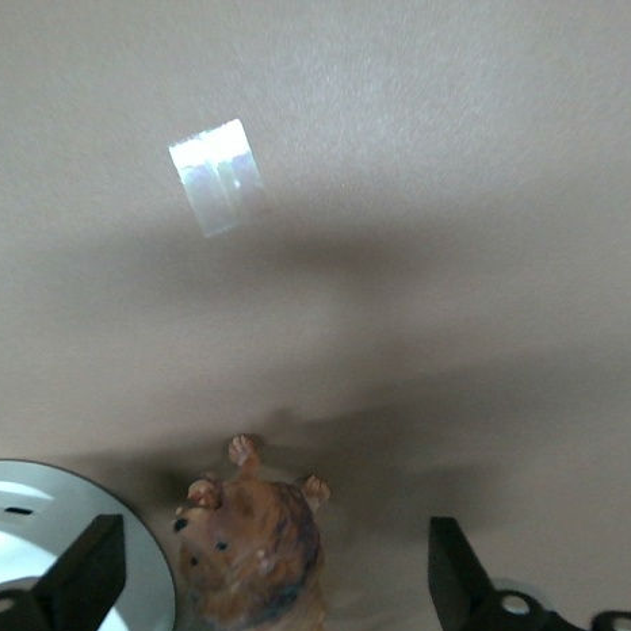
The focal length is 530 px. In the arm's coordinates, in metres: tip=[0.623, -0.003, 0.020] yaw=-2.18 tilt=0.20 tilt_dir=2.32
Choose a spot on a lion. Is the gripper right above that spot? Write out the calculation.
Lion: pixel (253, 549)
Spot straight below the gripper: (278, 529)
Offset right in the image ≈ -0.001 m
Offset up in the image ≈ 0.022 m, after correcting for the viewing angle (in raw pixels, the point is below the landing spot)
Image right, in the arm's axes = (cos(yaw), sin(yaw)) = (cos(-2.18), sin(-2.18)) = (-0.572, -0.820)
Image up, in the arm's axes = (-sin(yaw), cos(yaw)) = (0.820, -0.572)
Move = offset right * image right + offset up * image up = -0.001 * (-0.572, -0.820) + 0.022 * (0.820, -0.572) = (0.019, -0.012) m
Target = tip + move = (0.623, -0.003) + (0.019, -0.012) = (0.642, -0.015) m
Length of the move = sqrt(0.019^2 + (-0.012)^2) = 0.022 m
Lined up (within 0.02 m)? 0.022 >= 0.02, so no
